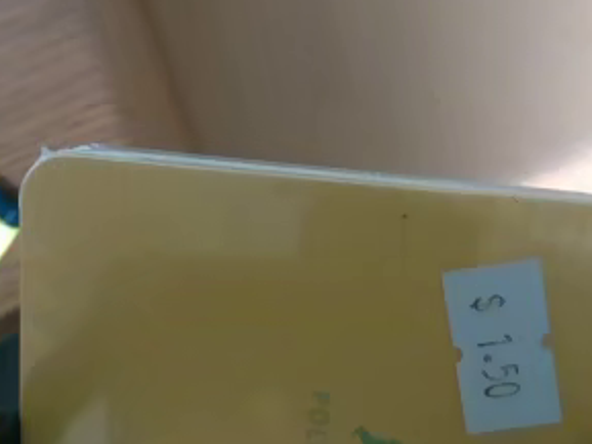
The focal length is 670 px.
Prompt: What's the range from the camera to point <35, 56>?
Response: Point <35, 56> sits about 29.7 cm away.

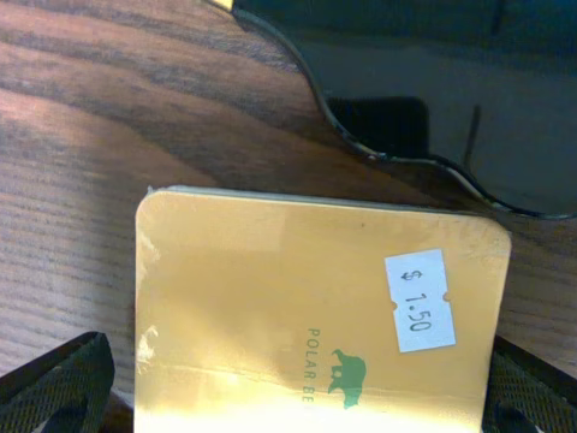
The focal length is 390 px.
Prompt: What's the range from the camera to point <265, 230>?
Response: Point <265, 230> sits about 8.1 cm away.

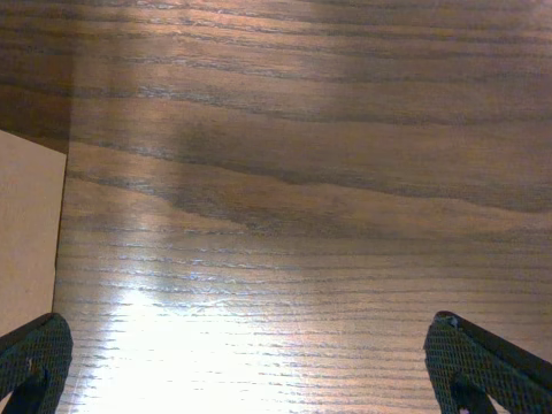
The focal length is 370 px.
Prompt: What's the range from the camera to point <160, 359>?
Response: Point <160, 359> sits about 14.6 cm away.

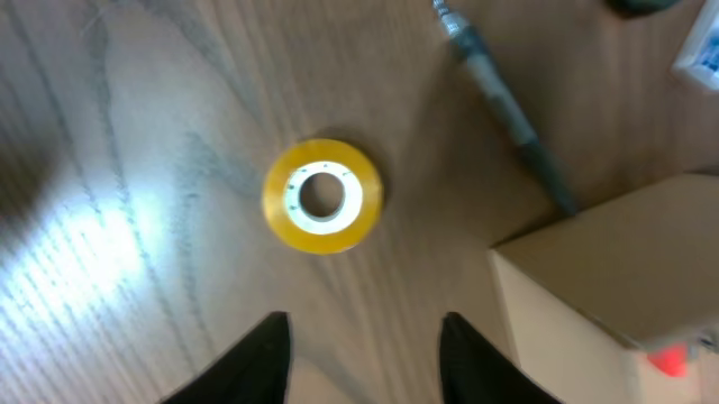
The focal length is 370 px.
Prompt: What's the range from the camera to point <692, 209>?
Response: Point <692, 209> sits about 18.6 cm away.

